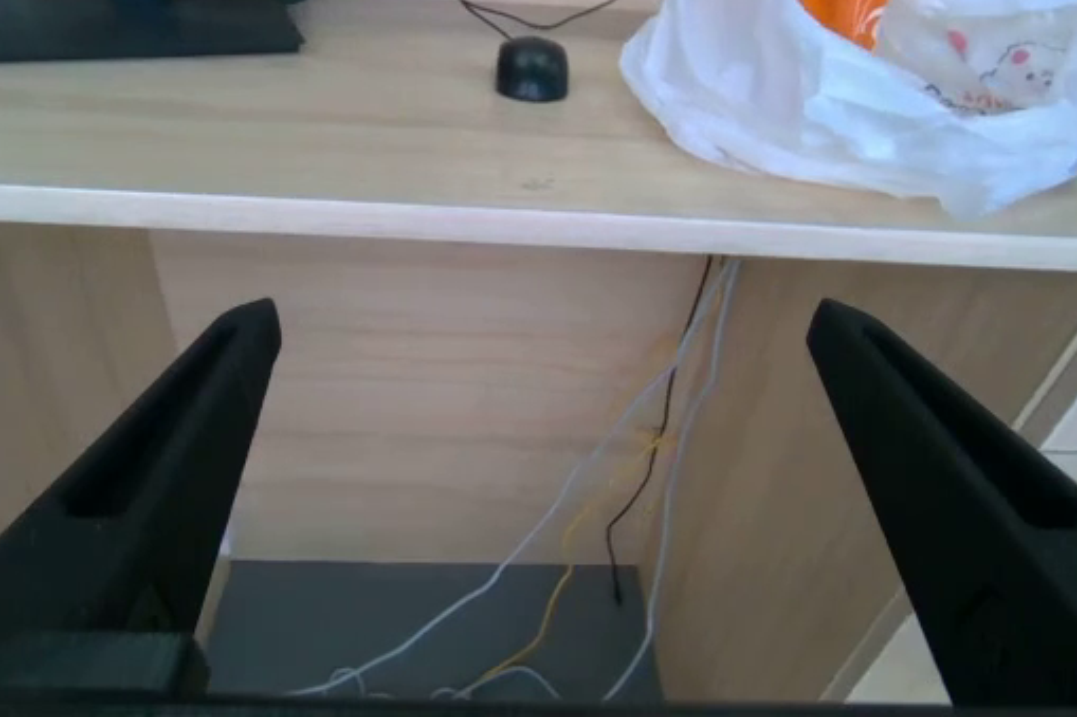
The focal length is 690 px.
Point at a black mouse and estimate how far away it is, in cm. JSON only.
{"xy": [532, 68], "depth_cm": 46.9}
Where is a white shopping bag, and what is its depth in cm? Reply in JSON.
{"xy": [881, 94], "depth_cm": 30.2}
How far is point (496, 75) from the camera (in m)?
0.517
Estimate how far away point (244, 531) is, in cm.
124.2
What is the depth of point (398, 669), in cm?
112.7
